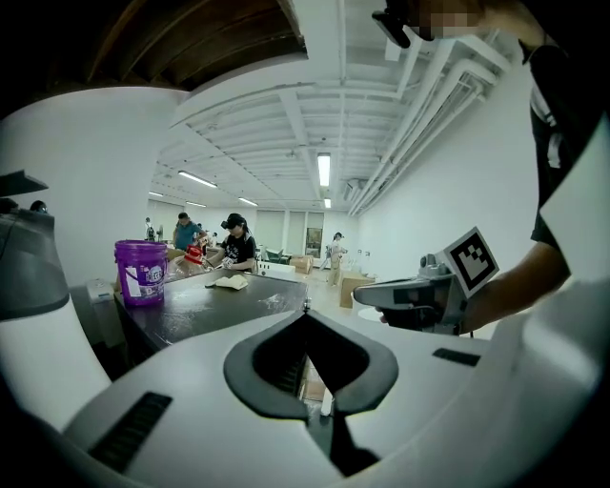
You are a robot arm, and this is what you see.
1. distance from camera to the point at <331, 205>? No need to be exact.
~447 cm.
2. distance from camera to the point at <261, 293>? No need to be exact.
~53 cm.
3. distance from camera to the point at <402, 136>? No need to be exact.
~123 cm.
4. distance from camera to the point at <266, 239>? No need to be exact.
~486 cm.
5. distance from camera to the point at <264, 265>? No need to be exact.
~343 cm.
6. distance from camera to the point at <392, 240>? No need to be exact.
~253 cm.
